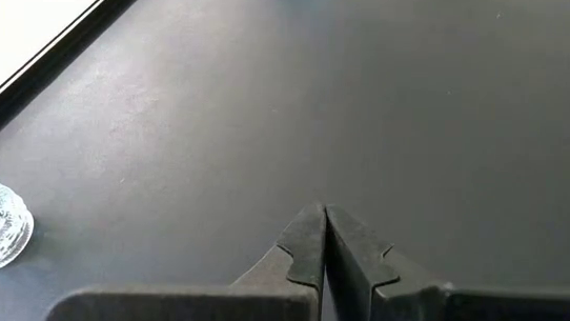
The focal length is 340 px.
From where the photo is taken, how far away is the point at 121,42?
43.0cm

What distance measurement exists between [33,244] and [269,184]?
208 millimetres

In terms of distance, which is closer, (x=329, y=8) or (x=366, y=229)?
(x=366, y=229)

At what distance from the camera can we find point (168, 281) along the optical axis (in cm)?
24.6

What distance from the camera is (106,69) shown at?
40.5cm

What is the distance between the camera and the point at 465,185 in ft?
0.764

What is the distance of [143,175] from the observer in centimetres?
30.6

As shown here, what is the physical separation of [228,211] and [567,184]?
0.776 ft

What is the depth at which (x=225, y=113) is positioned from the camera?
32.3 cm

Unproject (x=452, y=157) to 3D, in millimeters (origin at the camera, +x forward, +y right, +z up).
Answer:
(246, 123, 2)

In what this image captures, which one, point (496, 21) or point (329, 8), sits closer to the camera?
point (496, 21)

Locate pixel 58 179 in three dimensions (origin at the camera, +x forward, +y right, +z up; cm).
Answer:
(32.7, -21.5, -1.8)

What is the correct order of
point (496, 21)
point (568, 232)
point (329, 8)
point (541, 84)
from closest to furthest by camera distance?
point (568, 232)
point (541, 84)
point (496, 21)
point (329, 8)

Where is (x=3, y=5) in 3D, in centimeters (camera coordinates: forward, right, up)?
(275.8, -223.7, 123.0)

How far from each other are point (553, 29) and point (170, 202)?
36.0 cm

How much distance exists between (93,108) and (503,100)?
1.295 ft

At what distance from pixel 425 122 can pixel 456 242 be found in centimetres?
9.8

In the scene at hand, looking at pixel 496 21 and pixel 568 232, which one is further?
pixel 496 21

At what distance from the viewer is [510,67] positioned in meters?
0.276

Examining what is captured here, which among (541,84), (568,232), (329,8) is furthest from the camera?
(329,8)

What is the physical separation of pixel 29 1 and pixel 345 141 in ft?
11.190

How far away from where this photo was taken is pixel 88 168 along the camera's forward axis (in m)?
0.325

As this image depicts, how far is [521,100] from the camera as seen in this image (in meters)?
0.258
